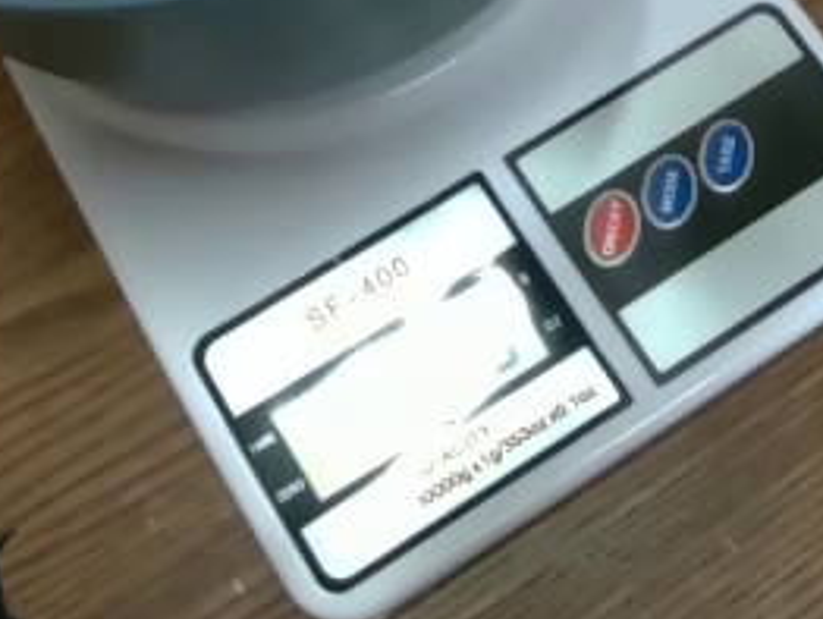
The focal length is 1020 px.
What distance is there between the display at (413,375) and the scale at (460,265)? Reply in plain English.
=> Around 2.4cm.
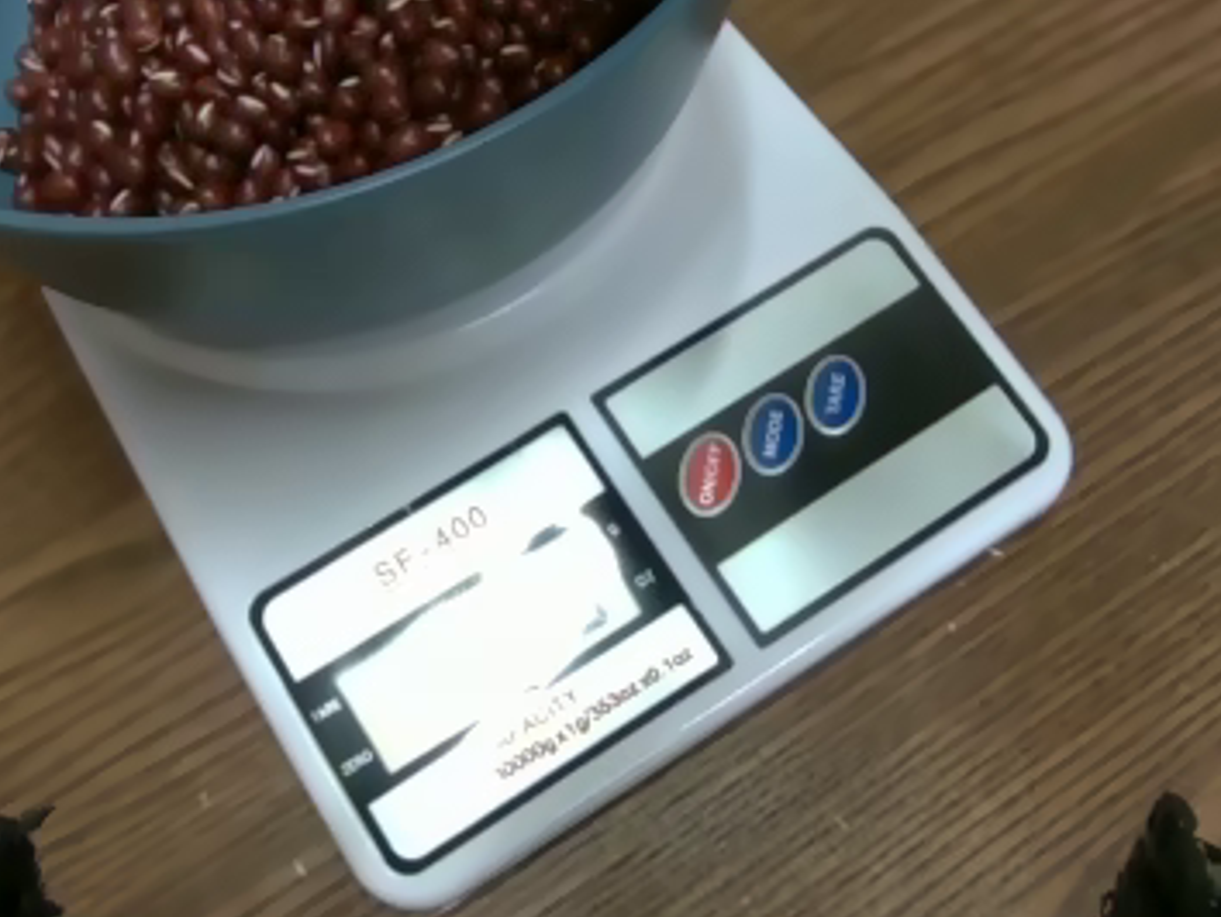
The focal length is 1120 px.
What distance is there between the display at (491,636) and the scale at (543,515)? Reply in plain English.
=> Around 2.4cm.
